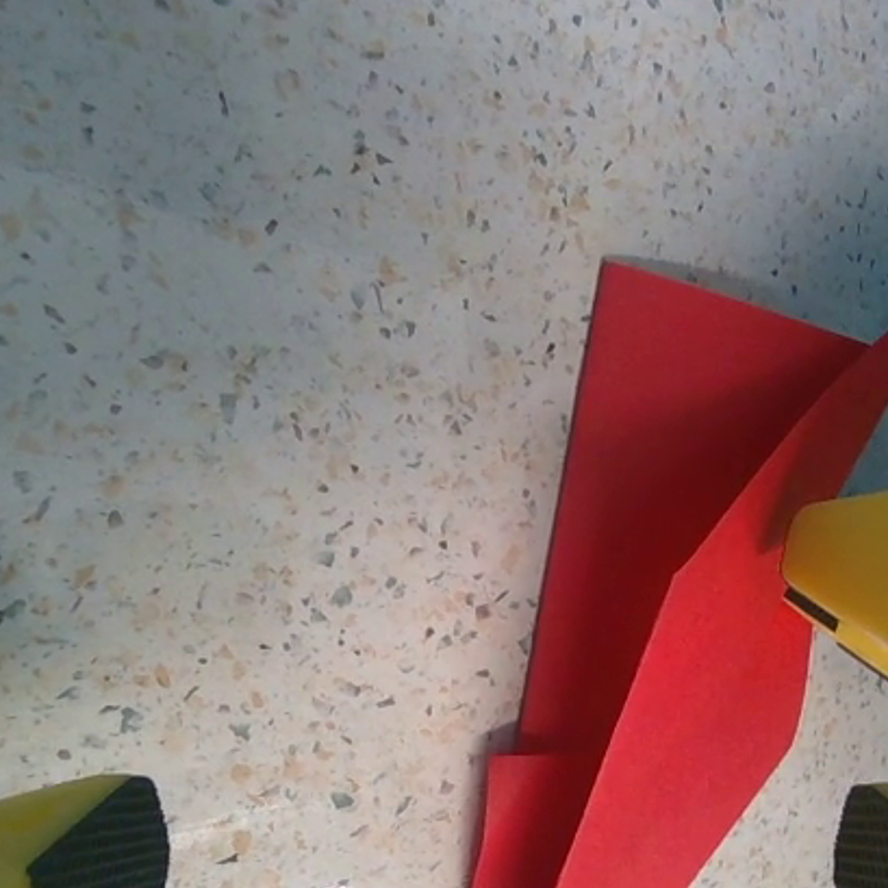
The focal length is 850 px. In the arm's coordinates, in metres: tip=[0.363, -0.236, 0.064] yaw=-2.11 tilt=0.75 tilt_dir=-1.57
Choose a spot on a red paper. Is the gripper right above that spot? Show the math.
Red paper: pixel (728, 413)
Going straight down, the gripper lands at: (292, 693)
Offset right in the picture ~ 0.098 m
Offset up in the picture ~ 0.045 m
Picture right, in the arm's axes = (cos(yaw), sin(yaw)) = (cos(-2.11), sin(-2.11)) = (-0.513, -0.858)
Picture up, in the arm's axes = (-sin(yaw), cos(yaw)) = (0.858, -0.513)
Move = offset right * picture right + offset up * picture up = 0.098 * (-0.513, -0.858) + 0.045 * (0.858, -0.513) = (-0.012, -0.107) m
Target = tip + move = (0.363, -0.236) + (-0.012, -0.107) = (0.351, -0.343) m
Length of the move = sqrt((-0.012)**2 + (-0.107)**2) = 0.108 m
Lined up (within 0.02 m)? 0.108 >= 0.02, so no
